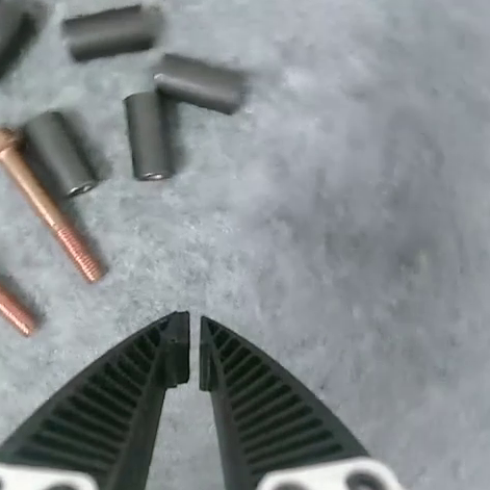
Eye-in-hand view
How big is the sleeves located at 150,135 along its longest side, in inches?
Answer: 1.4
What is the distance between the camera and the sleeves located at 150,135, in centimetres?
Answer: 19.8
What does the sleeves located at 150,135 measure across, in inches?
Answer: 0.6
